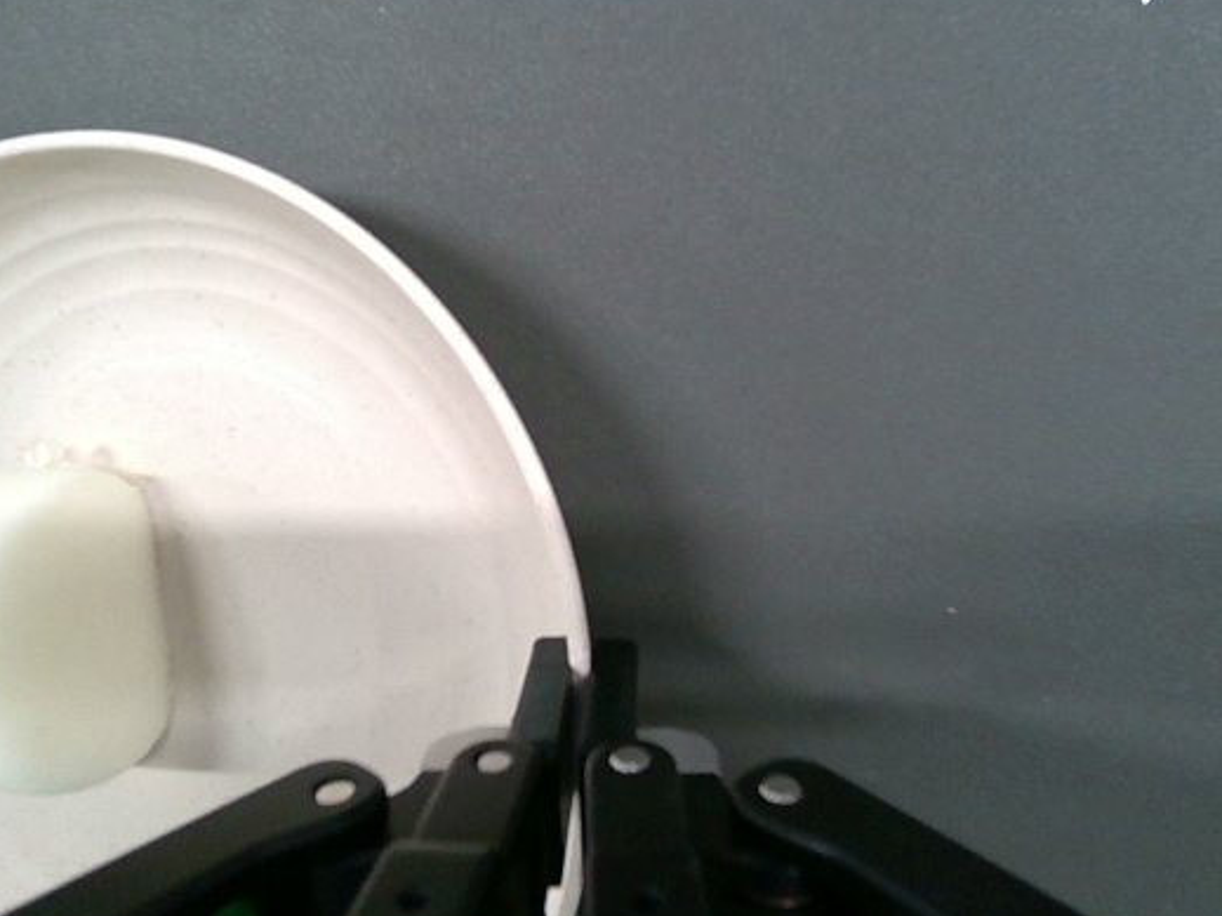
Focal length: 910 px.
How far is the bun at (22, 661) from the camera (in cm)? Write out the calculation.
Actual span ≈ 5.9 cm
Edge pixels: (22, 467), (22, 794)
Apparent span = 794 − 467 = 327 px
Depth = focal length × actual span ÷ apparent span = 910 × 5.9 ÷ 327 = 16.4 cm
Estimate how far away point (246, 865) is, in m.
0.099
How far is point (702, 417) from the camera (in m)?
0.170
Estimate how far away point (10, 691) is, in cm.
15.2
